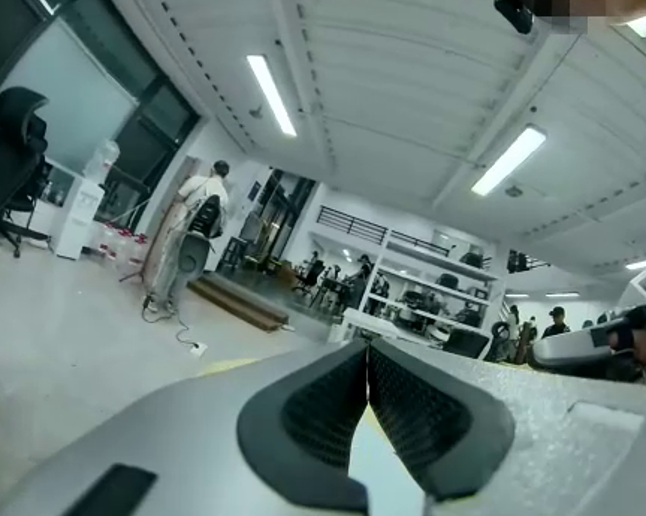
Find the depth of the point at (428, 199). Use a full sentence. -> In camera coordinates, the point at (428, 199) has a depth of 4075mm.
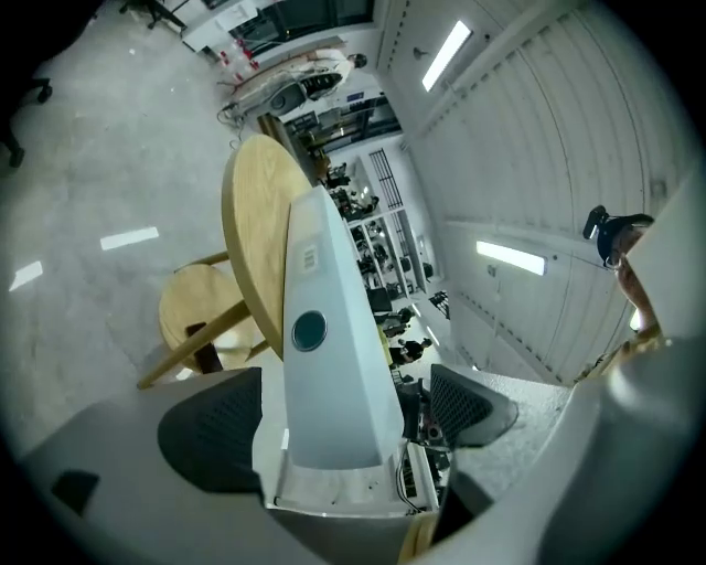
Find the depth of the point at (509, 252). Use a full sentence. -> In camera coordinates, the point at (509, 252) has a depth of 1835mm.
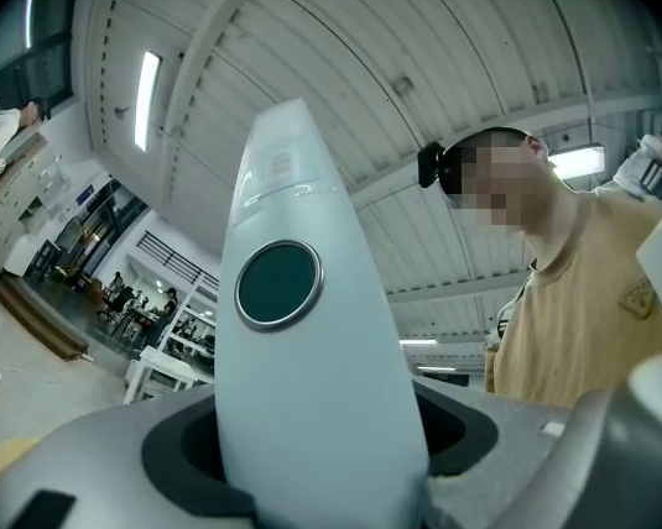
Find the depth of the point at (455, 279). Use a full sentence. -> In camera coordinates, the point at (455, 279) has a depth of 2870mm.
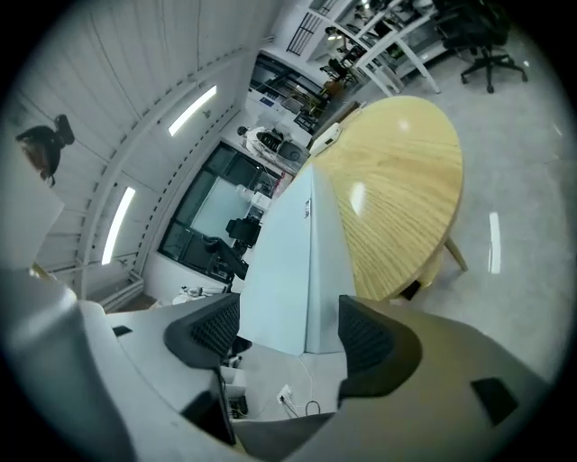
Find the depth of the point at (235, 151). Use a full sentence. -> In camera coordinates, the point at (235, 151) has a depth of 4197mm.
